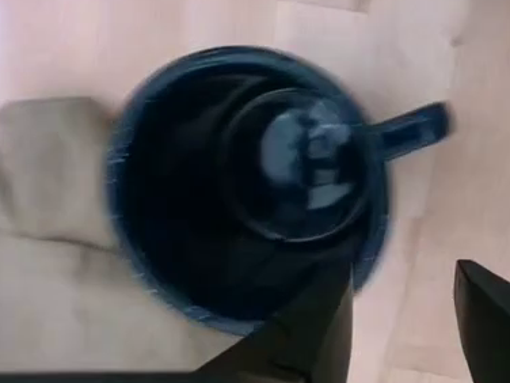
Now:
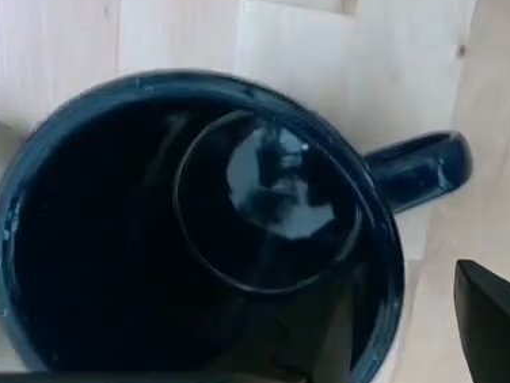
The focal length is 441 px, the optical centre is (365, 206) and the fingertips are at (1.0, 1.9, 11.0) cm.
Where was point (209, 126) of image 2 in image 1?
[255, 100]
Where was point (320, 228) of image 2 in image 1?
[336, 200]
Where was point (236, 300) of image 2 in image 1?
[269, 241]
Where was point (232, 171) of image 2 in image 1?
[266, 142]
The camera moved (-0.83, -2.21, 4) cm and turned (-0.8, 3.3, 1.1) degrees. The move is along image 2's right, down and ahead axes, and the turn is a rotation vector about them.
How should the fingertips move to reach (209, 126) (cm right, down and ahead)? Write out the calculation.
Same point in image 1: (255, 100)
Lens distortion: small
Without the rotation = (255, 100) rotated by (0.8, -3.3, -1.1) degrees = (225, 94)
Disparity in y = 94 - 126 = -32 px
Pixels from centre = 94 - 206 = -112 px
Depth = (focal length * move down - pixels from centre * move ahead) / disparity = (441 * (-2.21) - (-112) * 4) / (-32) = (-974.61 - (-448)) / (-32) = -526.61 / (-32) = 16.5 cm
Right of the camera = (x - centre x) * depth / focal length = (209 - 365) * 16.5 / 441 = -5.8 cm
Down from the camera = (y - centre y) * depth / focal length = (126 - 206) * 16.5 / 441 = -3.0 cm
Offset = (right, down, depth) - fingertips = (-5.8, -3.0, 16.5) - (1.0, 1.9, 11.0) = (-6.8, -4.9, 5.5) cm
Between the fingers? no
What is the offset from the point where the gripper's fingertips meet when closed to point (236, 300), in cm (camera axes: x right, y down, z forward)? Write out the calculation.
Same point in image 1: (269, 241)
Lens distortion: small
Without the rotation = (269, 241) rotated by (0.8, -3.3, -1.1) degrees = (243, 237)
Disparity in y = 237 - 300 = -63 px
Pixels from centre = 237 - 206 = 31 px
Depth = (focal length * move down - pixels from centre * move ahead) / disparity = (441 * (-2.21) - 31 * 4) / (-63) = (-974.61 - 124) / (-63) = -1098.61 / (-63) = 17.4 cm
Right of the camera = (x - centre x) * depth / focal length = (236 - 365) * 17.4 / 441 = -5.1 cm
Down from the camera = (y - centre y) * depth / focal length = (300 - 206) * 17.4 / 441 = 3.7 cm
Offset = (right, down, depth) - fingertips = (-5.1, 3.7, 17.4) - (1.0, 1.9, 11.0) = (-6.1, 1.8, 6.4) cm
Between the fingers? no
